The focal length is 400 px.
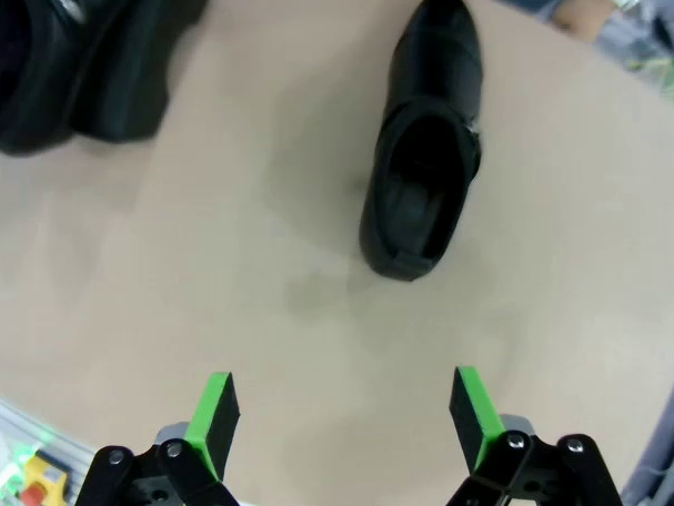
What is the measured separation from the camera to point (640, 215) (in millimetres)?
365

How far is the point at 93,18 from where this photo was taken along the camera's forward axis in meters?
0.217

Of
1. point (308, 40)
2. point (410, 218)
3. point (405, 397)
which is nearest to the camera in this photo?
point (410, 218)

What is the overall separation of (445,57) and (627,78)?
0.262 m

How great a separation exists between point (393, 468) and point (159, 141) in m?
0.406

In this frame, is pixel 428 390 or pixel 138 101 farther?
pixel 428 390

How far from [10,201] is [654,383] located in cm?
81.6

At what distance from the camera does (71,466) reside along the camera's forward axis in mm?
510

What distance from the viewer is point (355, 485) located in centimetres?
38.0

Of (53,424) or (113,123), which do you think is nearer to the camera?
(113,123)

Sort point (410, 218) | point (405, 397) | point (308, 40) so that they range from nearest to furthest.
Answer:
1. point (410, 218)
2. point (308, 40)
3. point (405, 397)

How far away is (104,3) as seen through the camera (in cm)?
22.0

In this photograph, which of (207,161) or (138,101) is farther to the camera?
(207,161)

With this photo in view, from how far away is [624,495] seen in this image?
1.388 metres

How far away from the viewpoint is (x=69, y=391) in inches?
14.22

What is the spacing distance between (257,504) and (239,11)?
51.7 cm

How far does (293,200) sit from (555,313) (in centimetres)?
28.7

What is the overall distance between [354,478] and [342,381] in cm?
11.8

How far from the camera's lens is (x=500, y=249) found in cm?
36.4

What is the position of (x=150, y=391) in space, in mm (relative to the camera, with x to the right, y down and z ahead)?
(-191, 140, 364)

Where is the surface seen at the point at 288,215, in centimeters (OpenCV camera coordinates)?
(-4.4, -3.3, 35.5)

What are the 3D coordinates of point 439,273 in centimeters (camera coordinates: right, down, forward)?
(9.5, 1.9, 36.4)

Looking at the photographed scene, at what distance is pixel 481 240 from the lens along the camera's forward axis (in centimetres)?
36.2
